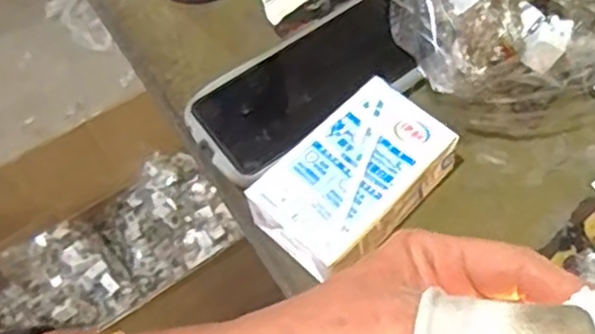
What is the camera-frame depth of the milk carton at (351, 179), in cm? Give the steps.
Edge pixels: (280, 247), (430, 114)
Real size parallel to the image plane ≈ 11.4 cm
Apparent size = √((430 − 280)² + (247 − 114)²) = 200 px
Focal length ≈ 710 px
Distance from the camera = focal length × real size ÷ apparent size = 710 × 11.4 ÷ 200 = 40.5 cm
